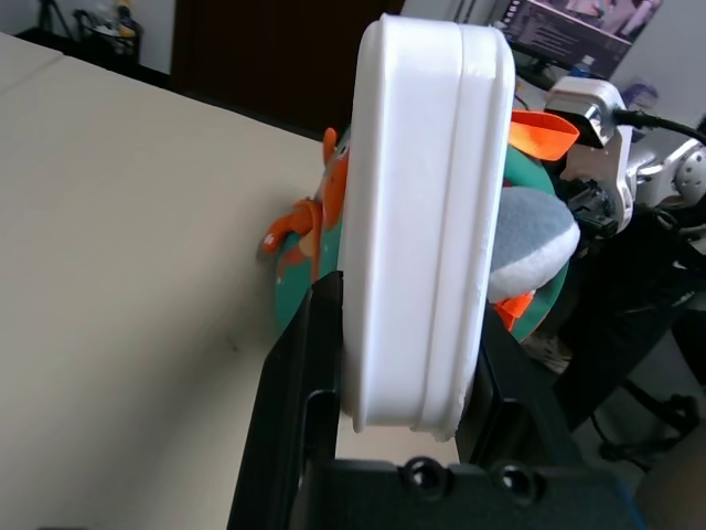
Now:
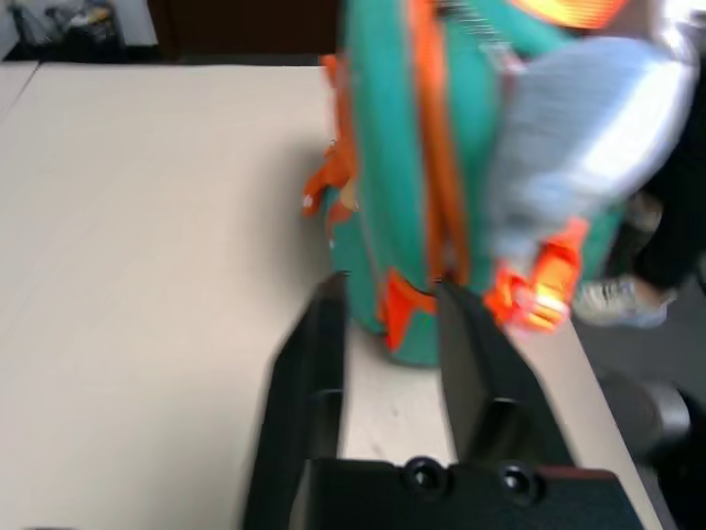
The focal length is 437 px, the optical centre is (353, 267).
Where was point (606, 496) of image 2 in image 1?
on the gripper
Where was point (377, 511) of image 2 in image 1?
on the gripper
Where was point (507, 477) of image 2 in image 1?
on the gripper
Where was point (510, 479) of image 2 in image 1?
on the gripper
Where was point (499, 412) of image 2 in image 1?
on the gripper
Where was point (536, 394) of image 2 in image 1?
on the gripper
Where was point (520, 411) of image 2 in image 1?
on the gripper
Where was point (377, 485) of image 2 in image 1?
on the gripper
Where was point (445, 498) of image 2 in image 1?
on the gripper
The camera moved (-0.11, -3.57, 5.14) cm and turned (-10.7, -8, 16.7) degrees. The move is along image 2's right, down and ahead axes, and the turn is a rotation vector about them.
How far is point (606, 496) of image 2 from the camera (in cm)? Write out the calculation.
Match in image 1: it moves with the camera, so can't triangulate
Depth by eye ~ 5.8 cm
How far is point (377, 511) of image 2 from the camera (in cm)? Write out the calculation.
Match in image 1: it moves with the camera, so can't triangulate
Depth by eye ~ 5.5 cm
